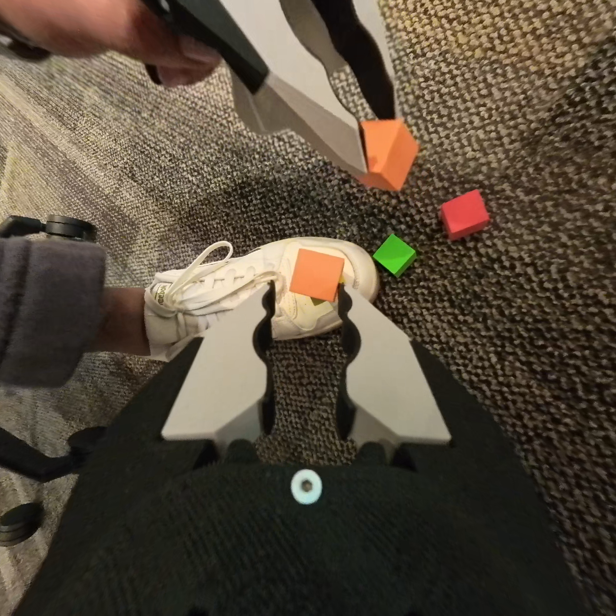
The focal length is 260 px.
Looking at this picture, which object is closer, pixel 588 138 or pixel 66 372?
pixel 66 372

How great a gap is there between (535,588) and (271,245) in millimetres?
257

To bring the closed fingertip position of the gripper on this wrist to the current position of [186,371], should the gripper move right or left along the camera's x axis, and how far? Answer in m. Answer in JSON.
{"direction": "left", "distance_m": 0.037}

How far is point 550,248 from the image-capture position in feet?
0.64

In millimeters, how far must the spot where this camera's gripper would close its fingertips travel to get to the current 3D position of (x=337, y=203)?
153

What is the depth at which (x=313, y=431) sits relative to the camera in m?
0.28

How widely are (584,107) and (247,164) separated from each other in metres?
0.31

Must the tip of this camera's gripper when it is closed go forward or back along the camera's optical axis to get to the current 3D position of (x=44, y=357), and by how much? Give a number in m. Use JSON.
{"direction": "back", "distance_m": 0.055}

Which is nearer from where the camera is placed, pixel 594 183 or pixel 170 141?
pixel 594 183

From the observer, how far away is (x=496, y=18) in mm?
208

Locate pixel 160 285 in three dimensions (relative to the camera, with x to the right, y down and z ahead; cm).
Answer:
(-13.6, -2.1, 23.9)

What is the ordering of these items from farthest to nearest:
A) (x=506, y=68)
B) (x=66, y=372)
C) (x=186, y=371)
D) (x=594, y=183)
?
(x=506, y=68) > (x=594, y=183) > (x=66, y=372) > (x=186, y=371)

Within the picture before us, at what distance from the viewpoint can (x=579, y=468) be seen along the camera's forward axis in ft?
0.61

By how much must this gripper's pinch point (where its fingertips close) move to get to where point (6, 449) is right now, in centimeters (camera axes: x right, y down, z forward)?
(-42.7, 21.5, 21.4)

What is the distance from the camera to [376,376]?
0.08 meters

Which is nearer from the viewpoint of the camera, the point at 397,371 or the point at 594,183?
the point at 397,371

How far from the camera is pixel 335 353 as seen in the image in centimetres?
26.9

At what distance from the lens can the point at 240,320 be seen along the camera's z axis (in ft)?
0.33

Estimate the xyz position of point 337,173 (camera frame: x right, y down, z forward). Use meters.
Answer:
(0.030, -0.141, 0.270)

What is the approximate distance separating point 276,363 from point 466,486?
0.26 metres

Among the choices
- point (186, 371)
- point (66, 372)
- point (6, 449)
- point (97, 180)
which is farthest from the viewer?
point (97, 180)

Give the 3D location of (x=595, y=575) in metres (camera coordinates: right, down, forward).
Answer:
(0.201, 0.187, 0.181)

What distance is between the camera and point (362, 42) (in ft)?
0.38

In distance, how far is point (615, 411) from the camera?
0.18 metres

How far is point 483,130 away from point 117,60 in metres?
0.60

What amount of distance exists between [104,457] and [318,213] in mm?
266

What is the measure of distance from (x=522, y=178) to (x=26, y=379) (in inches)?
12.66
